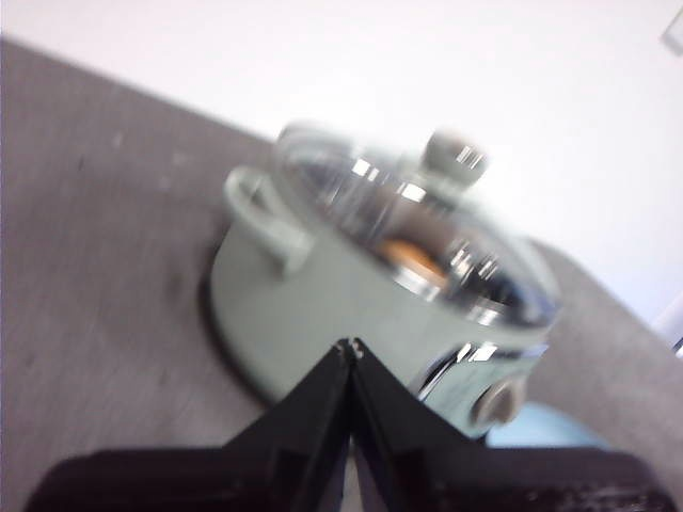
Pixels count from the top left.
### What is the lateral distance, with direction, from the gripper tips to the potato at (411, 253)?
0.051 m right

### What is the lateral distance, with direction, from the gripper tips to the steamer at (352, 320)?
0.002 m right

### The potato at (411, 253): how far in front of the fingers, along the direction the hand points?
Approx. 0.257 m

### Estimate how far from the lens the steamer at (352, 320) is.
Approx. 0.269 m

